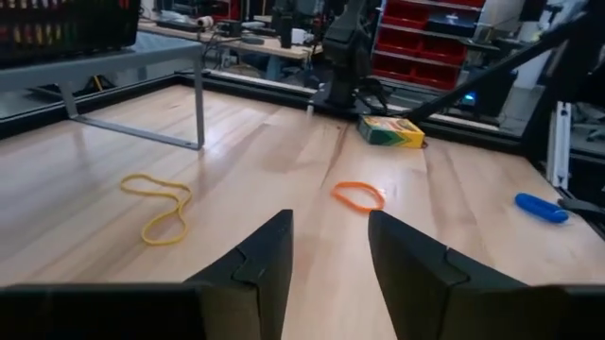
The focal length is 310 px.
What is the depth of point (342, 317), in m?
0.219
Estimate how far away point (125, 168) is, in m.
0.352
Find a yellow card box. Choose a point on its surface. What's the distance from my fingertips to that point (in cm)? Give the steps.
Where the fingertips would meet: at (333, 226), depth ≈ 11.0 cm
Yellow card box: at (389, 131), depth ≈ 51.1 cm
Forward = object depth − fingertip depth = 51.1 − 11.0 = 40.1 cm
Right of the fingertips ≈ 13.2 cm
Down from the fingertips ≈ -8.8 cm
Total distance = √(forward² + right² + down²) = √(40.1² + 13.2² + (-8.8)²) = 43.1 cm
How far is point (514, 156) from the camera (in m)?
0.560
